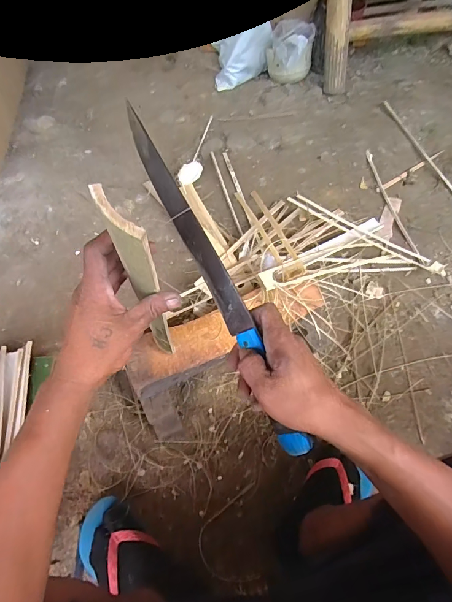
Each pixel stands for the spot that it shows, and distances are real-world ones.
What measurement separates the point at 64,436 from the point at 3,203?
961mm

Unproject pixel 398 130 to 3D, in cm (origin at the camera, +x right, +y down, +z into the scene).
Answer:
(63.7, -62.8, 130.0)

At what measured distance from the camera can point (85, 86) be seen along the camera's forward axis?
127.3cm

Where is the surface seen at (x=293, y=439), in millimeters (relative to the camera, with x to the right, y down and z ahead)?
(65, 134, 342)

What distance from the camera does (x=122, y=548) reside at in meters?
0.57

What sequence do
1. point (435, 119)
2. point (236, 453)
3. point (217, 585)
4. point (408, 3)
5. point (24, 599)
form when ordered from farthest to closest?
point (408, 3)
point (435, 119)
point (236, 453)
point (217, 585)
point (24, 599)

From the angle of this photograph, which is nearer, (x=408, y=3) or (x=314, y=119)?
(x=314, y=119)

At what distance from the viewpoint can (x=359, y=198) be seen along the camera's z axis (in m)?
1.13

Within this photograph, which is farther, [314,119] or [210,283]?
[314,119]

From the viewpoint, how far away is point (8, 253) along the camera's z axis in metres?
0.94

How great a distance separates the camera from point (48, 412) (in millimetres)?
281

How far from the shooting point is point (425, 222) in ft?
3.57

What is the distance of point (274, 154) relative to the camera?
1.21m

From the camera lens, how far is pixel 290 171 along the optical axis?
1173 mm

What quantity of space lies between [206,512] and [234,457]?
10.8cm

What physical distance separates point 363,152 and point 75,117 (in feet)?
3.36

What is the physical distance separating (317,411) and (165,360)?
428 millimetres

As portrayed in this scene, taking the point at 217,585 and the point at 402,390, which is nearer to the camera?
the point at 217,585

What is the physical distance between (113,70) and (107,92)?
1.077 ft

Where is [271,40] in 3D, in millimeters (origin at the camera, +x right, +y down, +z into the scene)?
(170, -970, 1313)

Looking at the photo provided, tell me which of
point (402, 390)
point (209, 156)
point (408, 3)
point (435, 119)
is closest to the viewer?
point (402, 390)

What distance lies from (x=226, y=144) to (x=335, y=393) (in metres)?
1.11

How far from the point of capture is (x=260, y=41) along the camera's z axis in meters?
1.32
